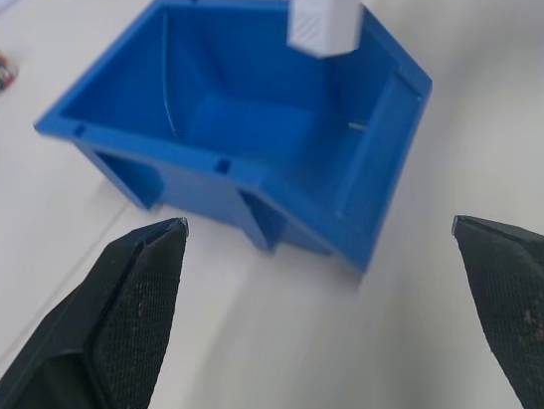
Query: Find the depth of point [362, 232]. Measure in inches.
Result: 7.1 inches, roughly.
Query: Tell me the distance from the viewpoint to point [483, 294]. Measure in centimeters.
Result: Around 8.5 centimeters.
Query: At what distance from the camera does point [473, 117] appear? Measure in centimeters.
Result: Looks like 23.5 centimeters.
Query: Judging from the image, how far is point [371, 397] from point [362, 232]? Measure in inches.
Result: Roughly 2.9 inches in a straight line.
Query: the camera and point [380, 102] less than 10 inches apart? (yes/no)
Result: Yes
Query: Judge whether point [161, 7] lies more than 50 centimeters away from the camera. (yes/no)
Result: No
